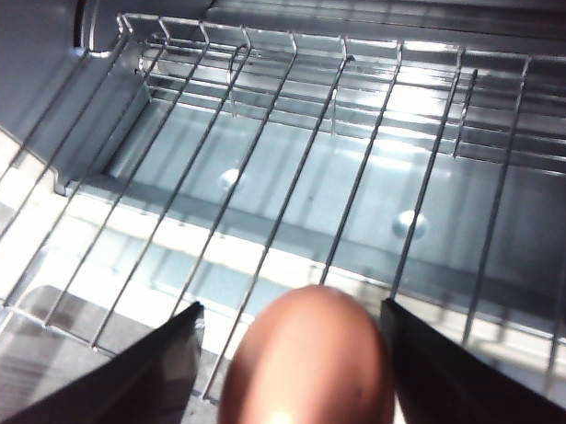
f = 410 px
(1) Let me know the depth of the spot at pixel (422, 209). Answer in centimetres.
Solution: About 20.1 centimetres
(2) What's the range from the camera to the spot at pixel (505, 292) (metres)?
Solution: About 0.172 metres
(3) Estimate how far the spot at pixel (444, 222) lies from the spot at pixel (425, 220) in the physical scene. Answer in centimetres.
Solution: About 0.8 centimetres
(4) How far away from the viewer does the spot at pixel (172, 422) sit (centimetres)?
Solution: About 9.9 centimetres
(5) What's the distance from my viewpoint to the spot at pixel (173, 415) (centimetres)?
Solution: About 9.9 centimetres
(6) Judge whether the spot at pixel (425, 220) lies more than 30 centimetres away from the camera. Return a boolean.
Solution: False
